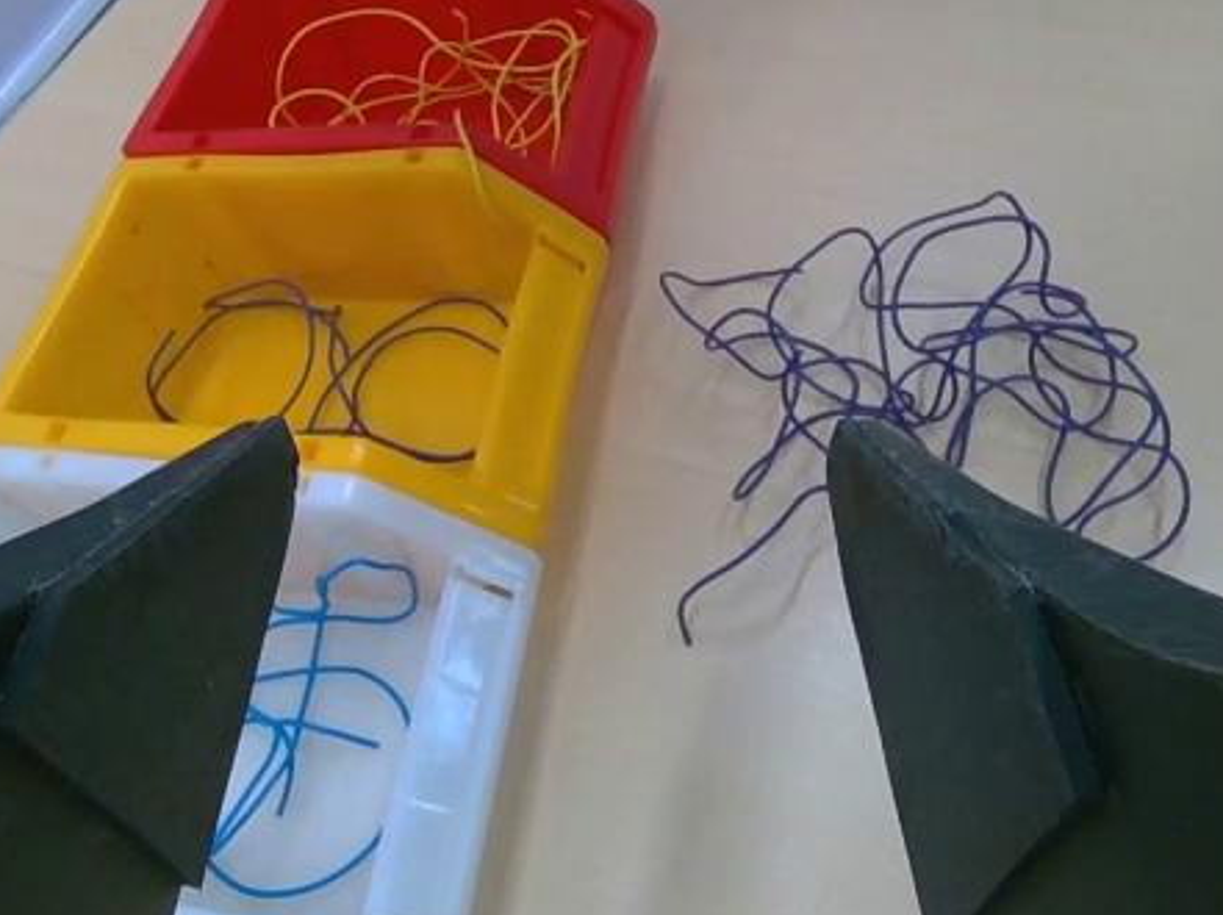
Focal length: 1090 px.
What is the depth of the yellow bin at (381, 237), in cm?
37.4
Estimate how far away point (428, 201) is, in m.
0.37
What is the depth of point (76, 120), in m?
0.55
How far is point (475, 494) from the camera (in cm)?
32.0
